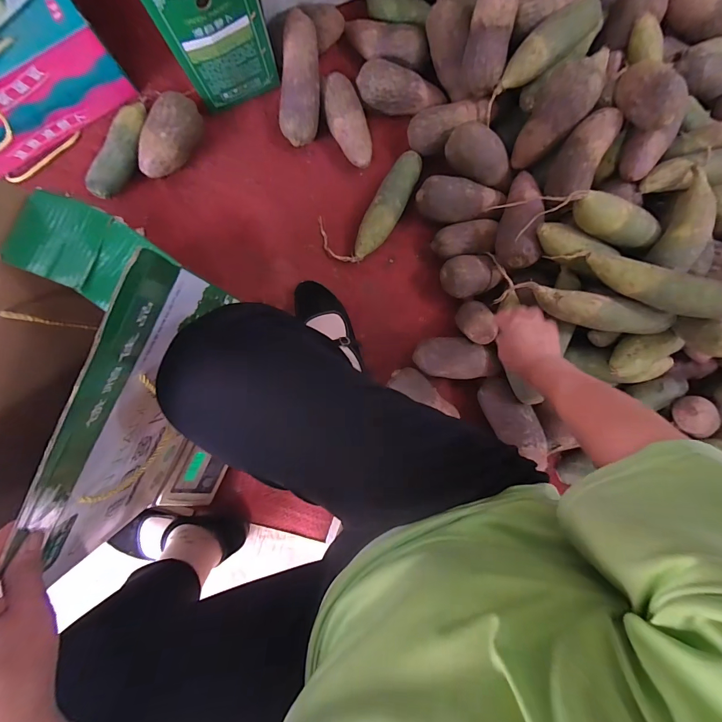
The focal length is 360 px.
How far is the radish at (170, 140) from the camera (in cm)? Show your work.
Edges: (186, 95), (149, 178)
Actual size ≈ 15.8 cm
Size in the image = sqrt((186 - 149)^2 + (178 - 95)^2) = 91 px
Depth = focal length * actual size / size in the image = 360 * 15.8 / 91 = 62.5 cm
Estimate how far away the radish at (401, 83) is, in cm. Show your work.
Edges: (360, 68), (445, 103)
Actual size ≈ 16.0 cm
Size in the image = sqrt((445 - 360)^2 + (103 - 68)^2) = 92 px
Depth = focal length * actual size / size in the image = 360 * 16.0 / 92 = 62.6 cm
